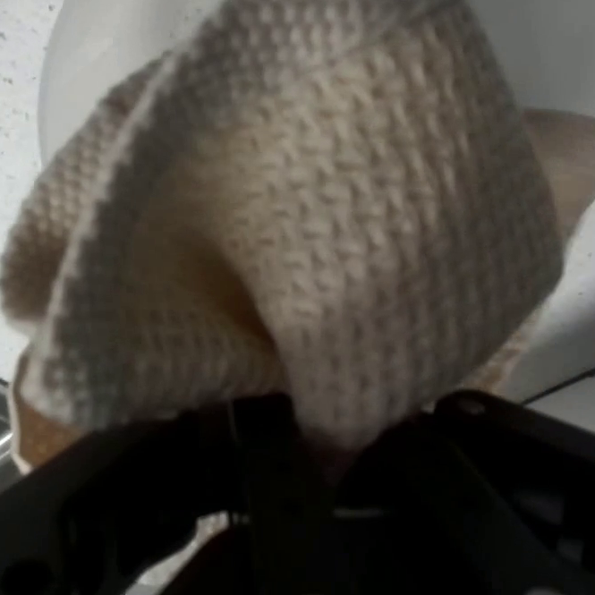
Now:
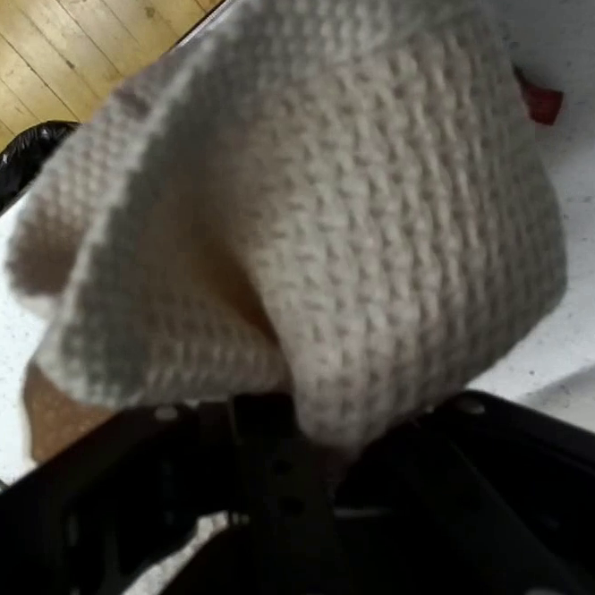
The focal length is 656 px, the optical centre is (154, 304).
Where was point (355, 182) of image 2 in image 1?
moved
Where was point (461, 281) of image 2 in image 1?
moved
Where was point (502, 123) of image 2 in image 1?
moved
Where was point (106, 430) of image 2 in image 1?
on the gripper
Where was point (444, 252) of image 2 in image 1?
moved
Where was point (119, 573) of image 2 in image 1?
on the gripper
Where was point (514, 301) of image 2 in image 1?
on the gripper
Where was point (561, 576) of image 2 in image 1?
on the gripper
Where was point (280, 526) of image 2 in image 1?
on the gripper
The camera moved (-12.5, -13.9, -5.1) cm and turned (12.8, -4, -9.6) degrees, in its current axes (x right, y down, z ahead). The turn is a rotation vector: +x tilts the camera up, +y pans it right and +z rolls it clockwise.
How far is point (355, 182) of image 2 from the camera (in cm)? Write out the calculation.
Match in image 1: it moved, so can't triangulate
Depth: about 10.4 cm
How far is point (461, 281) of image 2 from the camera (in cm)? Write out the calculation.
Match in image 1: it moved, so can't triangulate
Depth: about 10.4 cm
